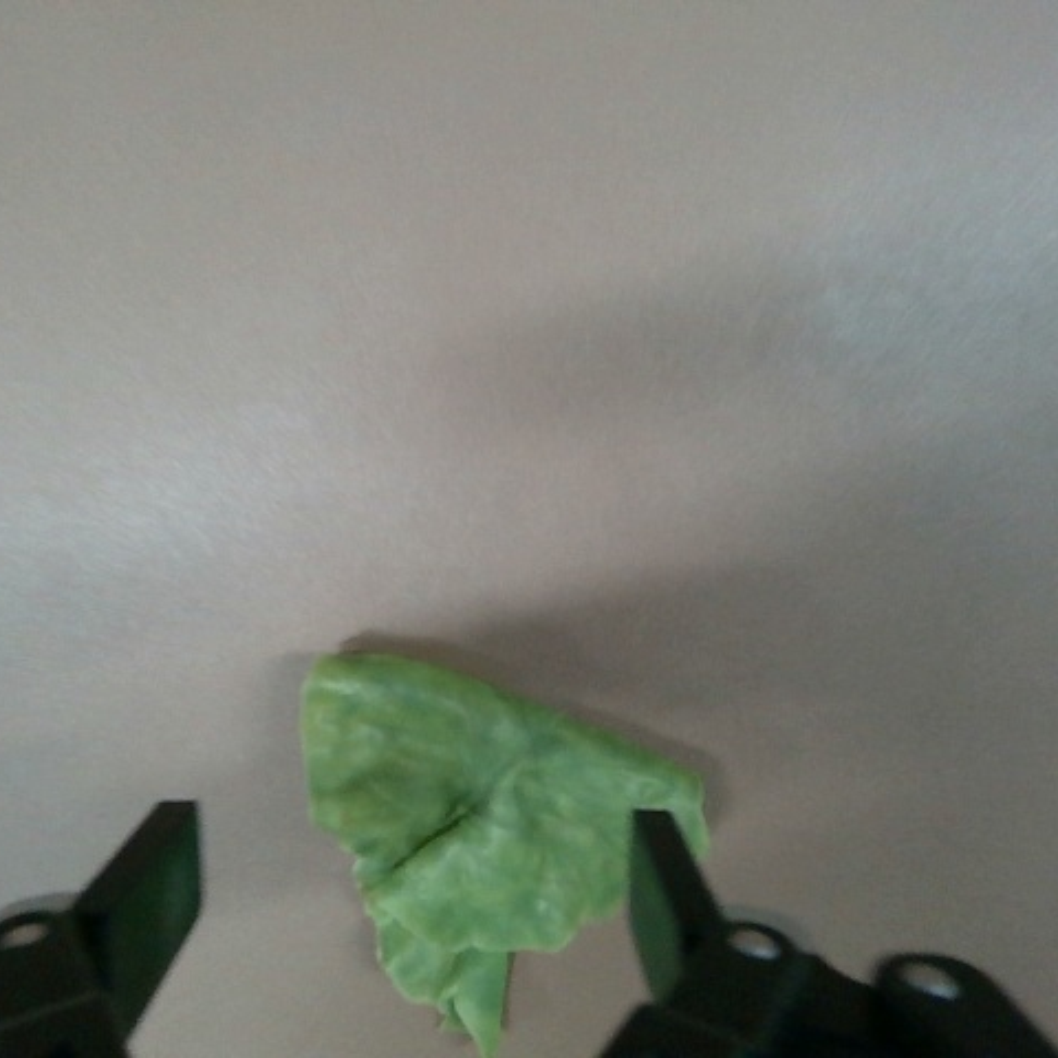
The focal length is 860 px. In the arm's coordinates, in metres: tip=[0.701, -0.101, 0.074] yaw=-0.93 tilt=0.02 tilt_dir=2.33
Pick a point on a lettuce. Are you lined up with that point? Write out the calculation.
Lettuce: at (494, 843)
Spot straight below the gripper: (434, 766)
Gap right in the image ≈ 0.014 m
Gap up in the image ≈ -0.021 m
Image right, in the arm's axes = (cos(yaw), sin(yaw)) = (cos(-0.93), sin(-0.93)) = (0.598, -0.802)
Image up, in the arm's axes = (-sin(yaw), cos(yaw)) = (0.802, 0.598)
Move = gap right × image right + gap up × image up = 0.014 × (0.598, -0.802) + (-0.021) × (0.802, 0.598) = (-0.008, -0.024) m
Goal = tip + move = (0.701, -0.101) + (-0.008, -0.024) = (0.693, -0.125) m
Distance to move = √((-0.008)² + (-0.024)²) = 0.025 m
Lined up (within 0.02 m)? 0.025 ≥ 0.02, so no
